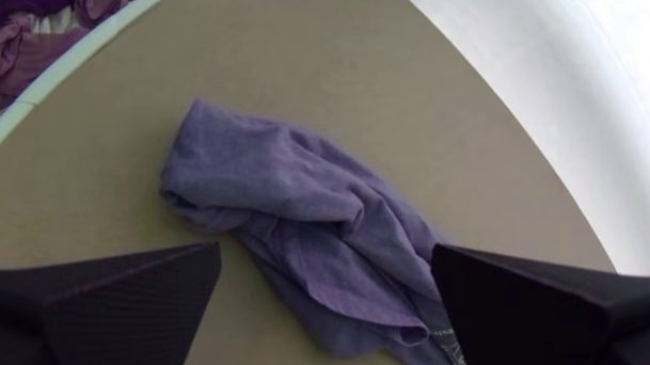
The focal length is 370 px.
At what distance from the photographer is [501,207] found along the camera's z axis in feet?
1.510

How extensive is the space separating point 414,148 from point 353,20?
0.173 m

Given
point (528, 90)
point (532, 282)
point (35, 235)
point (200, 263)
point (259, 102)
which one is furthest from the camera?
point (528, 90)

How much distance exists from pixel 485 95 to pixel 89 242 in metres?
0.537

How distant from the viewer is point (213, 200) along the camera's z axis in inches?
9.20

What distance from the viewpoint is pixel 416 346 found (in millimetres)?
331

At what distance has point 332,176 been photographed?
0.288 metres

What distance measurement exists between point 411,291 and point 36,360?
0.327 meters

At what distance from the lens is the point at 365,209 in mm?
311

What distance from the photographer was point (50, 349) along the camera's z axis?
3.9 cm

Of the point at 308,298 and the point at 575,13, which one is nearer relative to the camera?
the point at 308,298

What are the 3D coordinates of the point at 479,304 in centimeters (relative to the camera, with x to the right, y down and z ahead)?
(3.8, 3.1, 8.2)

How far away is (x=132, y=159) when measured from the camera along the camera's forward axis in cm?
26.2

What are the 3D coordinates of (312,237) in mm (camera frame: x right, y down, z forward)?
(-10, 44, 294)

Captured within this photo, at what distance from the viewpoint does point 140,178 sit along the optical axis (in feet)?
0.857

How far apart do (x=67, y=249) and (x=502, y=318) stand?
0.273 metres

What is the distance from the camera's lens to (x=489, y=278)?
3.09 inches

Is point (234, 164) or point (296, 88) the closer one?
point (234, 164)

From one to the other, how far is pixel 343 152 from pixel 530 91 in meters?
0.439

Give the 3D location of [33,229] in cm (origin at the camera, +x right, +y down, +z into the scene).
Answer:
(-21.6, 3.9, 20.9)

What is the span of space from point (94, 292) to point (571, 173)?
0.808m

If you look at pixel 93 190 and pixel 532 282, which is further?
pixel 93 190

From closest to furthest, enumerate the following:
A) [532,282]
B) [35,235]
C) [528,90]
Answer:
1. [532,282]
2. [35,235]
3. [528,90]
